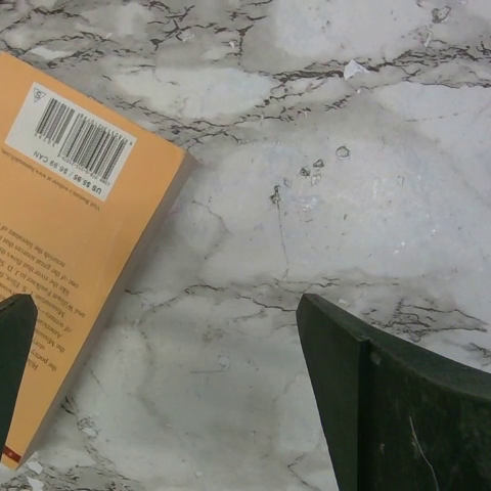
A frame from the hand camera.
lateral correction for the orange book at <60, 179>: Left.
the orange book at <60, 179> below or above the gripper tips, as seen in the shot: Above.
